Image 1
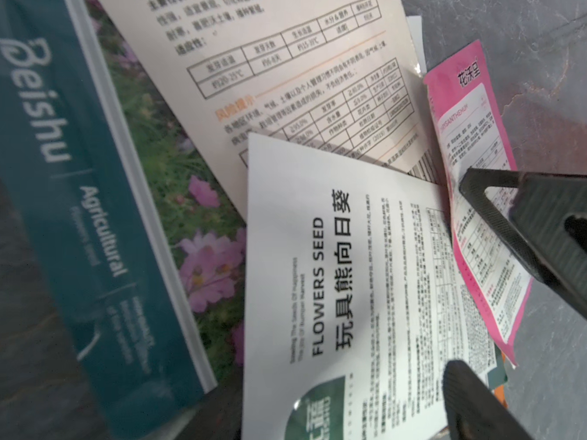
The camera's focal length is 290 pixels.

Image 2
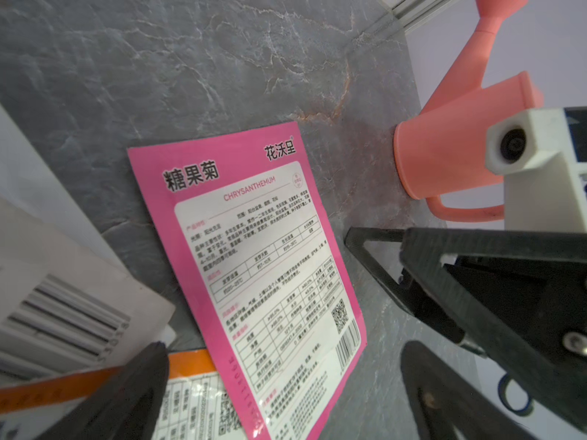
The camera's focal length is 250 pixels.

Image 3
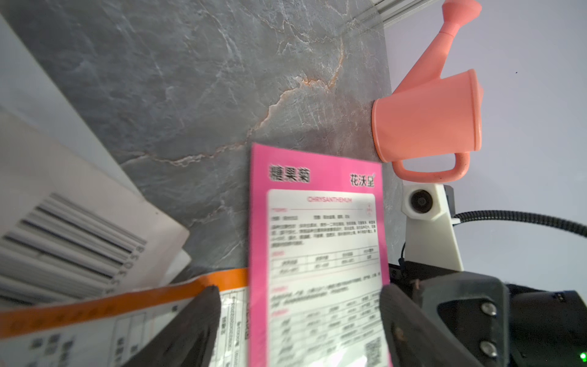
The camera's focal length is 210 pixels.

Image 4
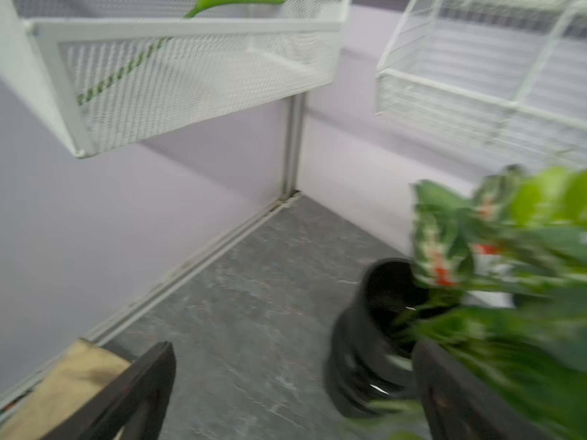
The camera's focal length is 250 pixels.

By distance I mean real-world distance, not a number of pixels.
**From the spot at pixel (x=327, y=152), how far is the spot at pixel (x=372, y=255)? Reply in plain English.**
The distance from the spot at pixel (x=327, y=152) to the spot at pixel (x=372, y=255) is 23.0 centimeters.

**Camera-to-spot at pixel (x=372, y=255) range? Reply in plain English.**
Relative to the camera, the spot at pixel (x=372, y=255) sits at a depth of 48.7 centimeters.

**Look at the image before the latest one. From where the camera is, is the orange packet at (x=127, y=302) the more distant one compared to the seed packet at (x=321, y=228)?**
no

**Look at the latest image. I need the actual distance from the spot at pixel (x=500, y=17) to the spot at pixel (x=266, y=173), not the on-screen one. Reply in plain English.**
Measured in 3D, the distance from the spot at pixel (x=500, y=17) to the spot at pixel (x=266, y=173) is 42.8 centimeters.

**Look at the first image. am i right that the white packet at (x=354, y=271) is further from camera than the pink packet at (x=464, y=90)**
no

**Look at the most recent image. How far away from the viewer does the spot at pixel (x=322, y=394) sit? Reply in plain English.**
Seen from the camera, the spot at pixel (x=322, y=394) lies at a depth of 31.7 centimeters.

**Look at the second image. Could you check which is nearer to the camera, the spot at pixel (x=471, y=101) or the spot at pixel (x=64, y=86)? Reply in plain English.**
Depth-wise, of the spot at pixel (x=471, y=101) and the spot at pixel (x=64, y=86), the nearer is the spot at pixel (x=64, y=86).

